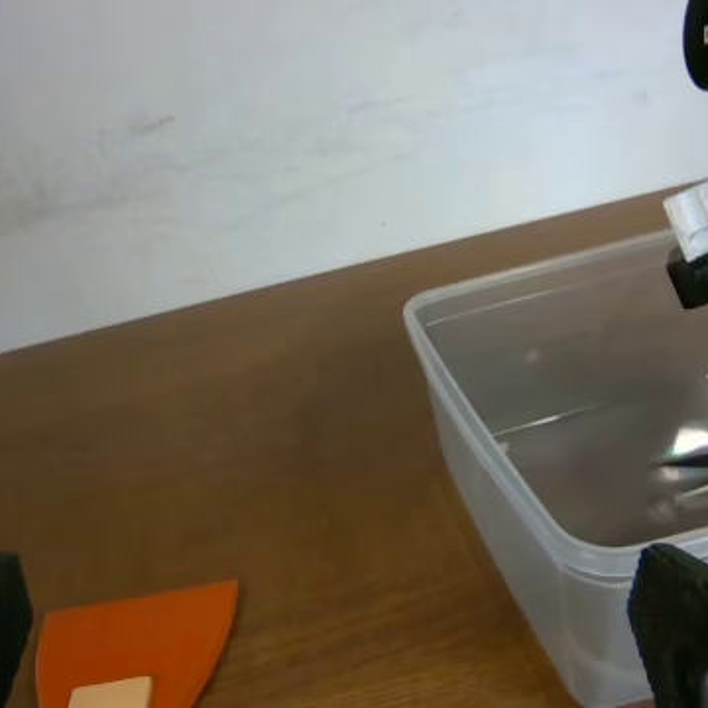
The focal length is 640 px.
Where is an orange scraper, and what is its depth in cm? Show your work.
Pixel: (156, 636)
Endpoints: (36, 673), (224, 641)
Apparent span = √((224 − 36)² + (673 − 641)²) = 191 px
Physical span ≈ 8.4 cm
Depth = focal length × physical span ÷ apparent span = 640 × 8.4 ÷ 191 = 28.1 cm
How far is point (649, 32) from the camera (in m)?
0.585
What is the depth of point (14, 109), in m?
0.519
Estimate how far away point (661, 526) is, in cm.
29.9
